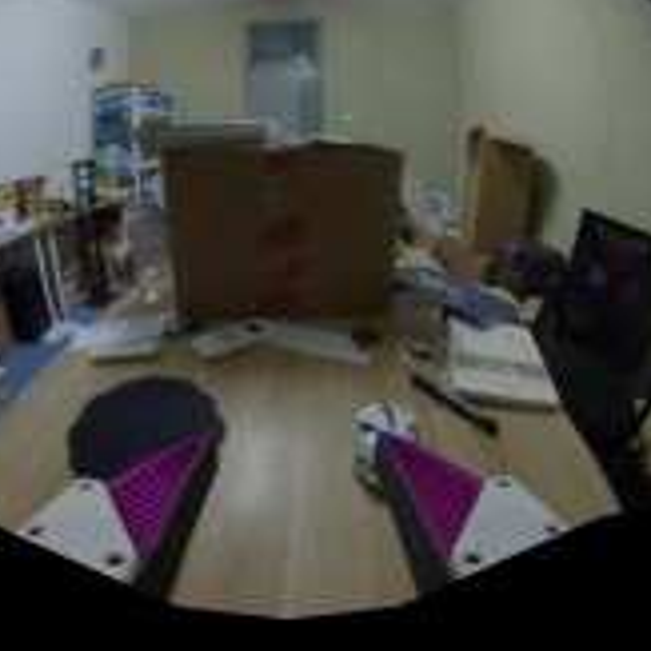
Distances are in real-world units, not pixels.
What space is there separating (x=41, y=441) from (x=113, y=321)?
346 millimetres

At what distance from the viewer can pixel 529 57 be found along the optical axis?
5.046ft

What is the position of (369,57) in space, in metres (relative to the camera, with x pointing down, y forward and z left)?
(-2.884, 2.959, -0.574)

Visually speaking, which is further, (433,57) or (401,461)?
(433,57)

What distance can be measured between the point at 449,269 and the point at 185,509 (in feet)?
8.413

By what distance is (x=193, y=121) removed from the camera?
329.3 centimetres

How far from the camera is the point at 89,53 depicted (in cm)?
207.6

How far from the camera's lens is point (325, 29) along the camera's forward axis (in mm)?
2804

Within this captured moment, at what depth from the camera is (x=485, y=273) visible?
77.30 inches

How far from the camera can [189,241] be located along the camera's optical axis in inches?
21.89

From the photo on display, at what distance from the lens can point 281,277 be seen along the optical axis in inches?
23.99

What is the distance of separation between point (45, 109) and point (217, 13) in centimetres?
231.4

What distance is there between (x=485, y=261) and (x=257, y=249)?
1.785 meters

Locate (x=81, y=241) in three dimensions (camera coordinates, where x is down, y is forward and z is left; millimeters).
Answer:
(-629, 2160, 1866)

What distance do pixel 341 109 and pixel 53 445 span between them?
388.2 cm

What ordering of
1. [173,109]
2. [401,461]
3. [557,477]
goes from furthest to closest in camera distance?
[173,109]
[557,477]
[401,461]

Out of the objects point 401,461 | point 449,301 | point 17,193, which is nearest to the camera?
point 401,461

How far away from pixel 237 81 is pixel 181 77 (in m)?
0.708

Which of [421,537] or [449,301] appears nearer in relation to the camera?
[421,537]

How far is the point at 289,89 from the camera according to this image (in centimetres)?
315.4

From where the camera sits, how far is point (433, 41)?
2.802 meters

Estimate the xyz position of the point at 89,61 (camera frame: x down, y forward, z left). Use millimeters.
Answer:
(-2701, 2131, 2346)

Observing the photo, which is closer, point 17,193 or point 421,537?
point 421,537
